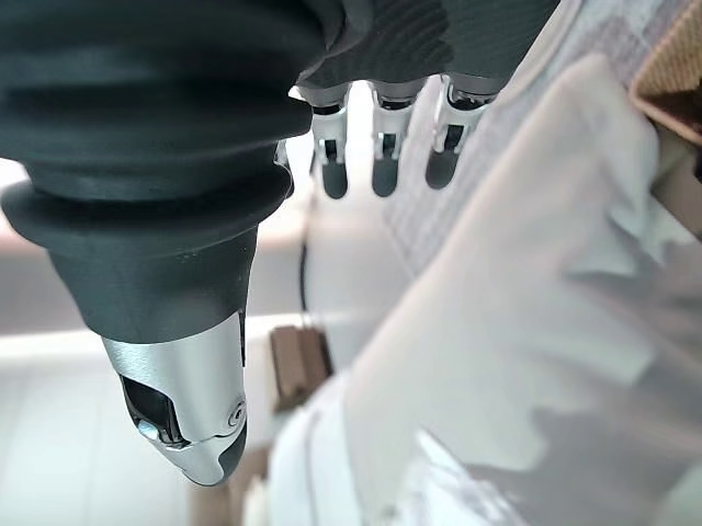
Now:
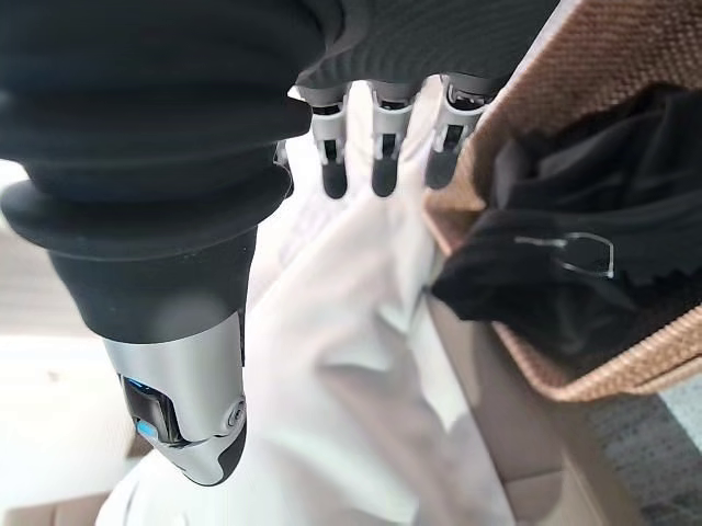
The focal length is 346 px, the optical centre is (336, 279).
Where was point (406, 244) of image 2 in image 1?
[621, 148]
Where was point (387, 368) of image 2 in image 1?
[635, 279]
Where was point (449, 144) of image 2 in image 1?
on the gripper
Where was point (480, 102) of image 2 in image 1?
on the gripper
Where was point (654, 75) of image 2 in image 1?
out of view
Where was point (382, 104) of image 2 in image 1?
on the gripper
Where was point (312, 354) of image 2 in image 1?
[550, 274]
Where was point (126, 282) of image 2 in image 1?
on the gripper
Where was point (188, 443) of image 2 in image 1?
on the gripper
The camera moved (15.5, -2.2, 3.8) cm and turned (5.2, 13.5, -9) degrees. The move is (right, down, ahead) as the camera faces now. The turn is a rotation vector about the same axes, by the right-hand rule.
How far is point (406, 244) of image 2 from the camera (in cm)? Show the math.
In image 1: (621, 148)
Lens distortion: small
With the camera's turn undone = (621, 148) rotated by (-5.2, -13.5, 9) degrees = (512, 231)
Parallax in x = 512 - 406 = 106 px
Pixels from centre = 512 - 336 = 176 px
Depth = (focal length * move right - pixels from centre * move ahead) / parallax = (346 * 15.5 - 176 * 3.8) / 106 = (5363 - 668.8) / 106 = 4694.2 / 106 = 44.3 cm
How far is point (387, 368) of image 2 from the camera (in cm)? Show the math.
In image 1: (635, 279)
Lens distortion: small
With the camera's turn undone = (635, 279) rotated by (-5.2, -13.5, 9) degrees = (512, 343)
Parallax in x = 512 - 387 = 125 px
Pixels from centre = 512 - 336 = 176 px
Depth = (focal length * move right - pixels from centre * move ahead) / parallax = (346 * 15.5 - 176 * 3.8) / 125 = (5363 - 668.8) / 125 = 4694.2 / 125 = 37.6 cm
